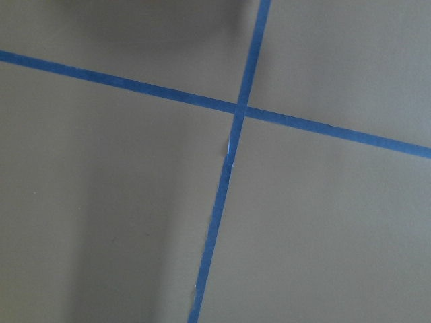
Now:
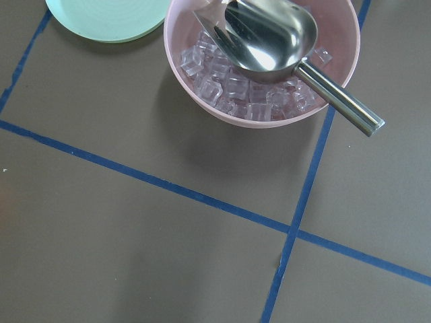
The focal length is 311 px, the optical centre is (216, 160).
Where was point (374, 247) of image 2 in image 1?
[342, 117]
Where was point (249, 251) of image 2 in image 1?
[189, 140]
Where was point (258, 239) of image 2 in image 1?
[199, 124]
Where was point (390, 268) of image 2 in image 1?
[363, 139]
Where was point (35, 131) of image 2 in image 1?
out of view
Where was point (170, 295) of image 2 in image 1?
[101, 203]
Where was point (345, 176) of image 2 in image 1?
[303, 31]
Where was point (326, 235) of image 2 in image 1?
[283, 109]
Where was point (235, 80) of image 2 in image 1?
out of view
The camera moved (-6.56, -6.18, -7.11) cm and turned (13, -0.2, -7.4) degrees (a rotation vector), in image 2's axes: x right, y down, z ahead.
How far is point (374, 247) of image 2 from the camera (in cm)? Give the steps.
In image 1: (342, 117)
Lens distortion: small
With the camera's turn undone = (342, 117) rotated by (-13, 0.2, 7.4) degrees = (343, 204)
Parallax in y = 204 - 247 = -43 px
Pixels from centre = 204 - 160 = 44 px
Depth = (focal length * move down - pixels from centre * move ahead) / parallax = (311 * (-6.18) - 44 * (-7.11)) / (-43) = (-1921.98 - (-312.84)) / (-43) = -1609.14 / (-43) = 37.4 cm
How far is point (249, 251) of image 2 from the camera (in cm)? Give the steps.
In image 1: (189, 140)
Lens distortion: small
With the camera's turn undone = (189, 140) rotated by (-13, 0.2, 7.4) degrees = (188, 208)
Parallax in x = 188 - 249 = -61 px
Pixels from centre = 188 - 216 = -28 px
Depth = (focal length * move right - pixels from centre * move ahead) / parallax = (311 * (-6.56) - (-28) * (-7.11)) / (-61) = (-2040.16 - 199.08) / (-61) = -2239.24 / (-61) = 36.7 cm
